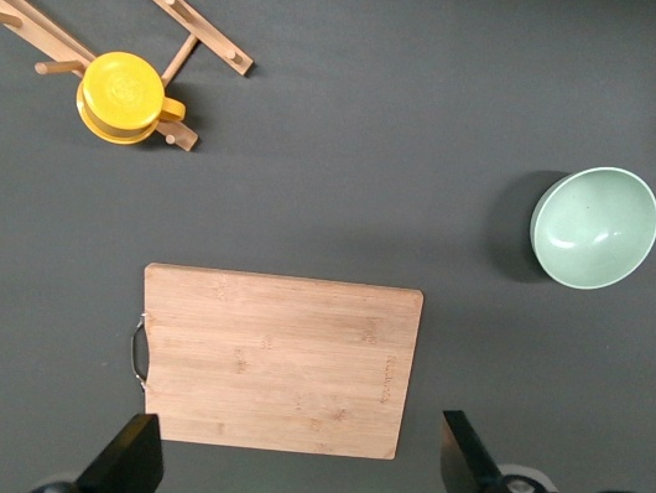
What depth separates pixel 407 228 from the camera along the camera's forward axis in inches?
22.16

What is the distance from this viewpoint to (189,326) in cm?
57.9

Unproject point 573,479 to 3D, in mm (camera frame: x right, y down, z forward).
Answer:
(346, 328, 655)

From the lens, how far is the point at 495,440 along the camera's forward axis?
0.64 meters

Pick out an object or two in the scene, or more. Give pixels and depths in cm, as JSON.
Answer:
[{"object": "wooden cutting board", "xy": [281, 358], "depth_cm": 59.0}]

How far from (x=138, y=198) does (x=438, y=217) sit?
0.35 meters

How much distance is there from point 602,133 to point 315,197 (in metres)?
0.33

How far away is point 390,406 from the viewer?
0.61m

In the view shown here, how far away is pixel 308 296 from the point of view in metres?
0.57

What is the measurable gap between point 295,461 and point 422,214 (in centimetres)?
37.4

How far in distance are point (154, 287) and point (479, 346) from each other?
0.41 m

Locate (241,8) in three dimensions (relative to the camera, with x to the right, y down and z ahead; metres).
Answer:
(-0.089, -0.246, 0.502)

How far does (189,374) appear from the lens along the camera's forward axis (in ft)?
1.96

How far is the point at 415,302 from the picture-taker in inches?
22.54

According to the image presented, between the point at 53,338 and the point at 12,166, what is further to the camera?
the point at 53,338

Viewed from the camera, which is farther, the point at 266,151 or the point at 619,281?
the point at 619,281

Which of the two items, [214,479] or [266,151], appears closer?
[266,151]

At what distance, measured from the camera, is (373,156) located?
0.54m
